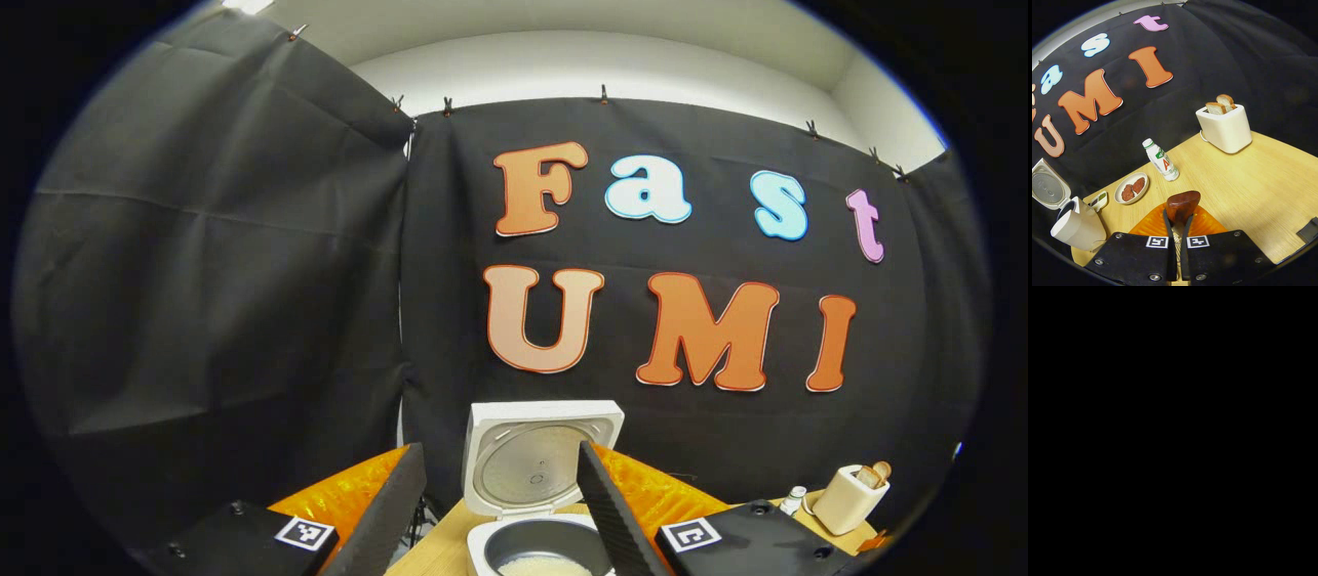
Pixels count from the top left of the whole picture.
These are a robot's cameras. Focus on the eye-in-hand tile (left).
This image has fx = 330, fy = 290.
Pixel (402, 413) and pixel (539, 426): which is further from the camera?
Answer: pixel (402, 413)
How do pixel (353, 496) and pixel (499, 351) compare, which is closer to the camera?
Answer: pixel (353, 496)
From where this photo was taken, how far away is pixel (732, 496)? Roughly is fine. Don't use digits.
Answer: five hundred eighty-seven millimetres
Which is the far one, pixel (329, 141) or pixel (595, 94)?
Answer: pixel (595, 94)
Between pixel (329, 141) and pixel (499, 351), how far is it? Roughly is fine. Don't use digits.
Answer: seven hundred ninety-one millimetres
